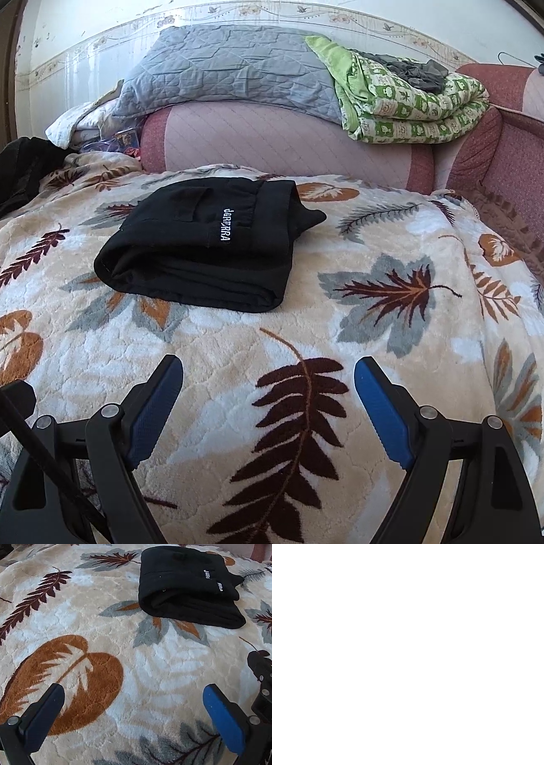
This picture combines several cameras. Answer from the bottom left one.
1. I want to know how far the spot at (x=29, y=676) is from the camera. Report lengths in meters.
0.15 meters.
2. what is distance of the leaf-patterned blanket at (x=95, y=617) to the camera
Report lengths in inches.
8 inches.
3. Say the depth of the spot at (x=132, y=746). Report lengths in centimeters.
13 centimeters.
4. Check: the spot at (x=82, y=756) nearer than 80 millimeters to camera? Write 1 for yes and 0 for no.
0
